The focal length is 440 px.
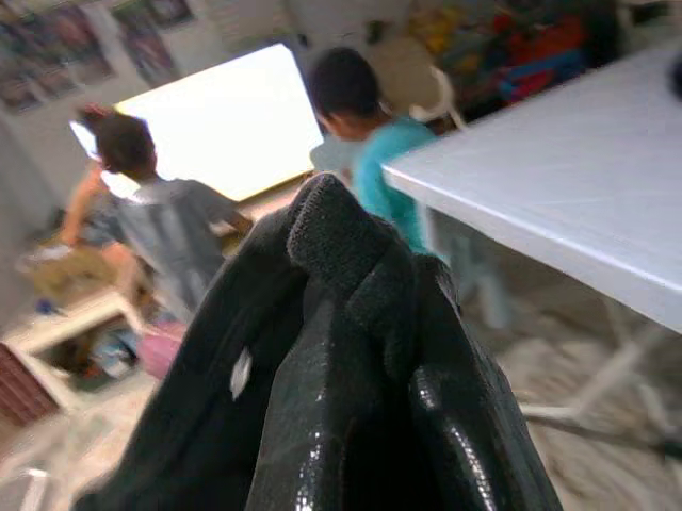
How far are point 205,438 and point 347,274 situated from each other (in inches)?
2.32

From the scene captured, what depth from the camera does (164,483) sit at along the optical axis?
0.094m

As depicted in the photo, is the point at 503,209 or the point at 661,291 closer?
the point at 661,291

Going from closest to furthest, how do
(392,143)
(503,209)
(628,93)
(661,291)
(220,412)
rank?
(220,412) → (661,291) → (503,209) → (628,93) → (392,143)

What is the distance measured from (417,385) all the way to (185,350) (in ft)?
0.207

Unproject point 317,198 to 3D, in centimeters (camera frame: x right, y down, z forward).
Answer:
(-0.4, -0.9, 7.0)

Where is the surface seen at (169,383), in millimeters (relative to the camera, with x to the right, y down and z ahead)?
(-41, 30, 100)

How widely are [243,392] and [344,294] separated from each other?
4.8 cm

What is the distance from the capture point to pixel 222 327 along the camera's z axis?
0.328ft

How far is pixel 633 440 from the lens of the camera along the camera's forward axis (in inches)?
37.10

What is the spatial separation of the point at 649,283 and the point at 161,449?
39.8 centimetres

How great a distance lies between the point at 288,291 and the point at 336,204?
3.7cm

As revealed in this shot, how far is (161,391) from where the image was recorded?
100 mm

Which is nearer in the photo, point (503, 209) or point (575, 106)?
point (503, 209)

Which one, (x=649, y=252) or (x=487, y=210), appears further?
(x=487, y=210)

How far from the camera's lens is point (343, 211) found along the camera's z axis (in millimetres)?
69

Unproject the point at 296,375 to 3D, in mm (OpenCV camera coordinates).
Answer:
(-7, 17, 62)

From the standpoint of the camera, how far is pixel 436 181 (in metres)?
0.736

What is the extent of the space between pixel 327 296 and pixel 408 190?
0.782 metres

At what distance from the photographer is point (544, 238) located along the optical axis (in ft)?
1.548

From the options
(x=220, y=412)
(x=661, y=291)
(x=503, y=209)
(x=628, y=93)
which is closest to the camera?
(x=220, y=412)

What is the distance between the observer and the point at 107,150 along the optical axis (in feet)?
3.756

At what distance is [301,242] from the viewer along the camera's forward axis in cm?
7.0
